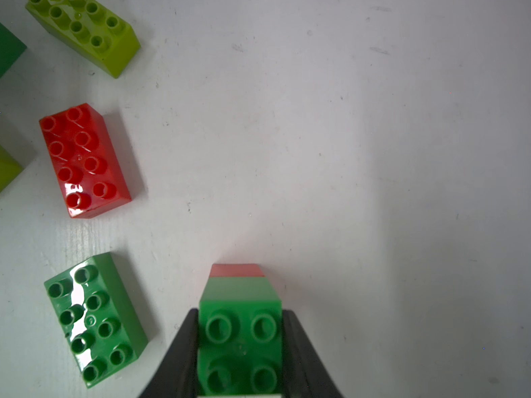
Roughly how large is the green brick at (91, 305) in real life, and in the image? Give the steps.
Physical size ≈ 6.1 cm
Edges: (75, 266), (119, 369)
Size in pixels = sqrt((119 - 75)^2 + (369 - 266)^2) = 112 px
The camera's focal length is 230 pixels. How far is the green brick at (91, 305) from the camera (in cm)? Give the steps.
Depth = focal length * physical size / size in pixels = 230 * 6.1 / 112 = 12.5 cm
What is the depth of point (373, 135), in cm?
17.7
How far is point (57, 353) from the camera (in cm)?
14.8
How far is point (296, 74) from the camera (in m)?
0.176
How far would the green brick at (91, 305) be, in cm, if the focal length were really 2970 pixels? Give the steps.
Depth = focal length * physical size / size in pixels = 2970 * 6.1 / 112 = 161.8 cm
